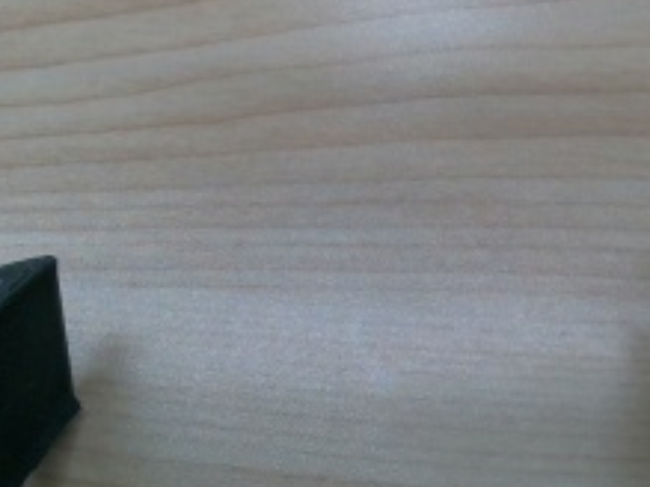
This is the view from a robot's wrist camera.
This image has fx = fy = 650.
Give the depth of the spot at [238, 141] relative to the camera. 0.12 m.
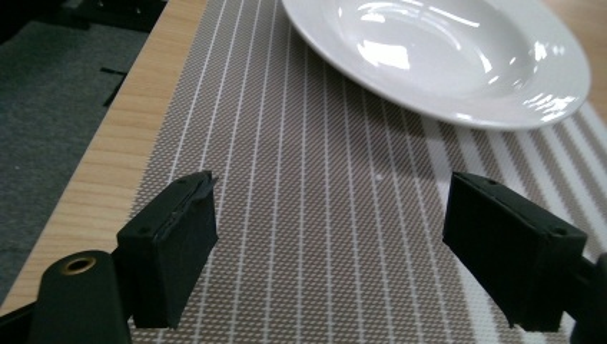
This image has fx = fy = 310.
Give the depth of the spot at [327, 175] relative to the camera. 0.16 m.
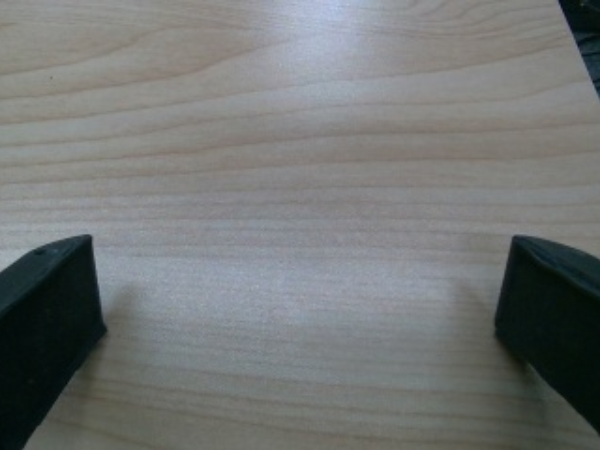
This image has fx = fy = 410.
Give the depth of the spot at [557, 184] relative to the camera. 0.12 m.
